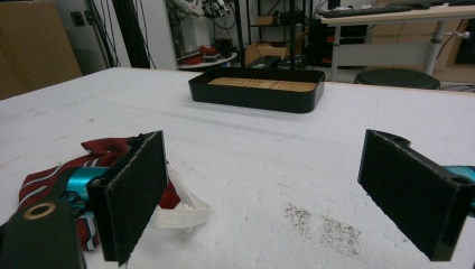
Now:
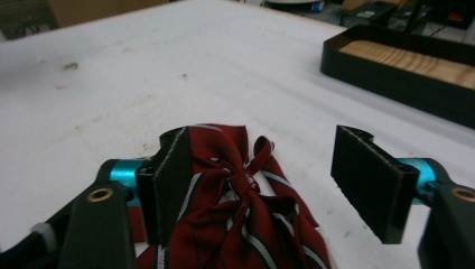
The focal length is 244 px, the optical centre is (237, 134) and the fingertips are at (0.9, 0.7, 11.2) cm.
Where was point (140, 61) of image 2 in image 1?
[53, 118]
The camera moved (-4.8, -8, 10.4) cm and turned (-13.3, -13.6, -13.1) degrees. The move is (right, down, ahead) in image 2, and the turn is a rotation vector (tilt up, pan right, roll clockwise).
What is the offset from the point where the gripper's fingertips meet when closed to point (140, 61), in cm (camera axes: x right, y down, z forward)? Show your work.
Match in image 1: (53, 118)
Lens distortion: small
Without the rotation = (53, 118) rotated by (13.3, 13.6, 13.1) degrees = (137, 33)
Shift in y = 33 - 61 = -28 px
Pixels from centre = 33 - 134 = -101 px
Depth = (focal length * move down - pixels from centre * move ahead) / shift = (244 * (-8) - (-101) * 10.4) / (-28) = (-1952 - (-1050.4)) / (-28) = -901.6 / (-28) = 32.2 cm
Right of the camera = (x - centre x) * depth / focal length = (140 - 237) * 32.2 / 244 = -12.8 cm
Down from the camera = (y - centre y) * depth / focal length = (61 - 134) * 32.2 / 244 = -9.6 cm
Offset = (right, down, depth) - fingertips = (-12.8, -9.6, 32.2) - (0.9, 0.7, 11.2) = (-13.7, -10.3, 21.0) cm
Between the fingers? no
